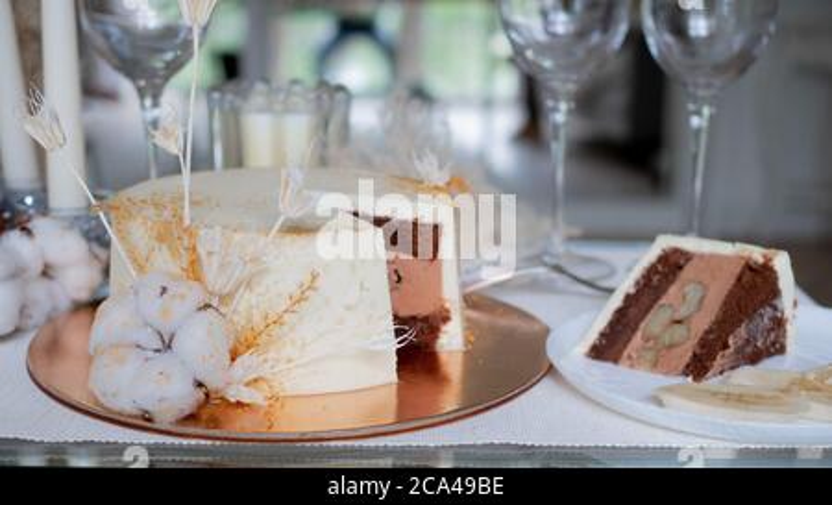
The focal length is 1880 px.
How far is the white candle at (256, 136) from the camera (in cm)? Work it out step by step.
Edge pixels: (259, 112), (259, 167)
Real size ≈ 3.6 cm
Size in pixels = 167 - 112 = 55 px
Depth = focal length · real size / size in pixels = 1880 · 3.6 / 55 = 123.1 cm
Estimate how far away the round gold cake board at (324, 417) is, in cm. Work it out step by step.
Edge pixels: (29, 378), (547, 362)
Real size ≈ 26.7 cm
Size in pixels = √((547 - 29)² + (378 - 362)²) = 518 px
Depth = focal length · real size / size in pixels = 1880 · 26.7 / 518 = 96.9 cm
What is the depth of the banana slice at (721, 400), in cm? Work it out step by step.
Edge pixels: (654, 395), (807, 408)
Real size ≈ 7.7 cm
Size in pixels = √((807 - 654)² + (408 - 395)²) = 154 px
Depth = focal length · real size / size in pixels = 1880 · 7.7 / 154 = 94.0 cm
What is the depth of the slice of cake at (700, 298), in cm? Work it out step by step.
Edge pixels: (578, 347), (789, 347)
Real size ≈ 11.5 cm
Size in pixels = 789 - 578 = 211 px
Depth = focal length · real size / size in pixels = 1880 · 11.5 / 211 = 102.5 cm
